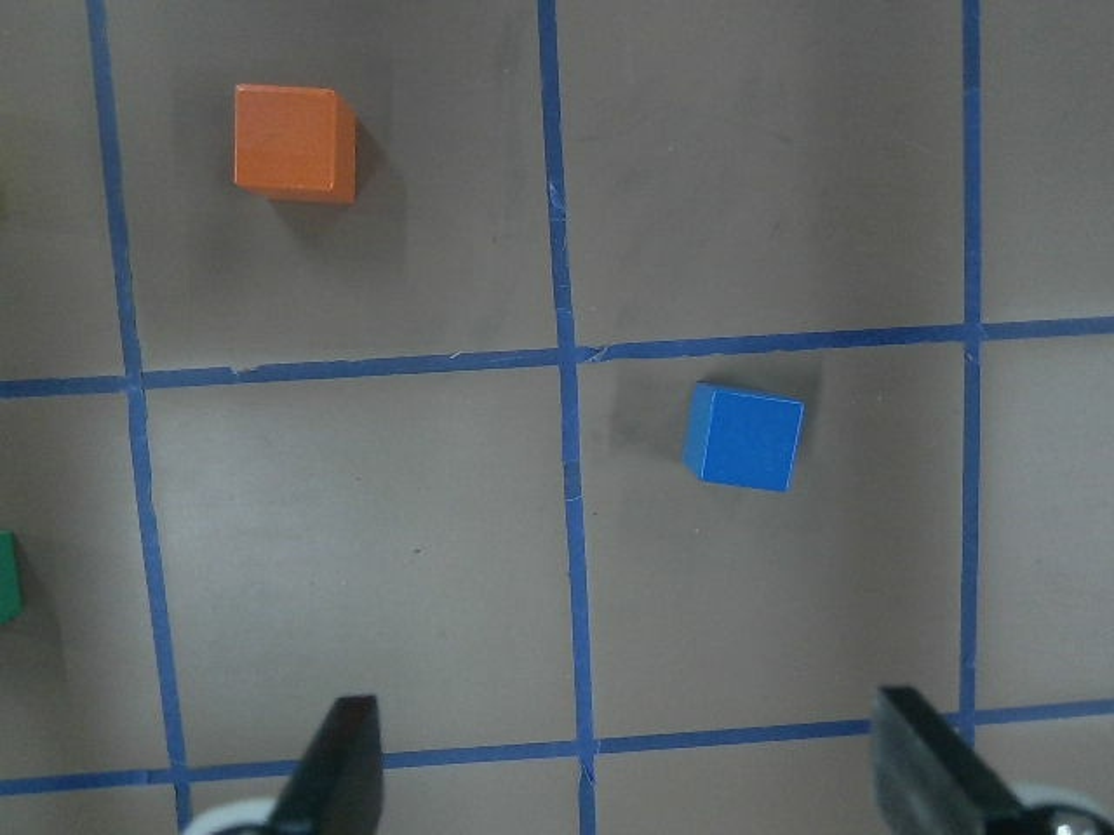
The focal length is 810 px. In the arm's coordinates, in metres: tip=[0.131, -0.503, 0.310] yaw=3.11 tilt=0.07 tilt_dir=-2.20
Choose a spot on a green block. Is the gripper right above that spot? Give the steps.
Green block: pixel (9, 574)
Where the gripper would land: (563, 487)
Gap right in the image: about -0.315 m
Gap up in the image: about -0.040 m
Image right, in the arm's axes = (cos(yaw), sin(yaw)) = (cos(3.11), sin(3.11)) = (-1.000, 0.032)
Image up, in the arm's axes = (-sin(yaw), cos(yaw)) = (-0.032, -1.000)
Move = gap right * image right + gap up * image up = -0.315 * (-1.000, 0.032) + (-0.040) * (-0.032, -1.000) = (0.316, 0.030) m
Target = tip + move = (0.131, -0.503) + (0.316, 0.030) = (0.447, -0.473) m
Distance to move = sqrt(0.316^2 + 0.030^2) = 0.317 m
Lined up (within 0.02 m)? 0.317 >= 0.02, so no
